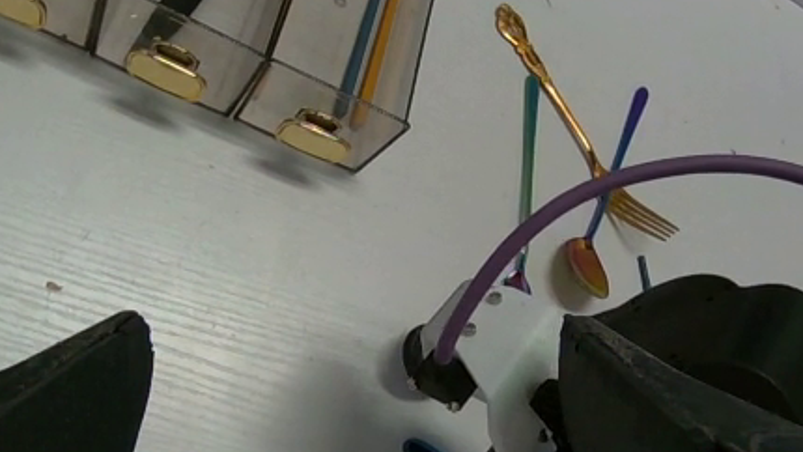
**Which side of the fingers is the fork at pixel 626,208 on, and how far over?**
Right 18.1 cm.

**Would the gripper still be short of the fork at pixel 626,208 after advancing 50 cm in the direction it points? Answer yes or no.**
No.

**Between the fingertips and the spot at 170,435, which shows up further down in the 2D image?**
The spot at 170,435.

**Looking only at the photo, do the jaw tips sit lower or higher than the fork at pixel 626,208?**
Lower.

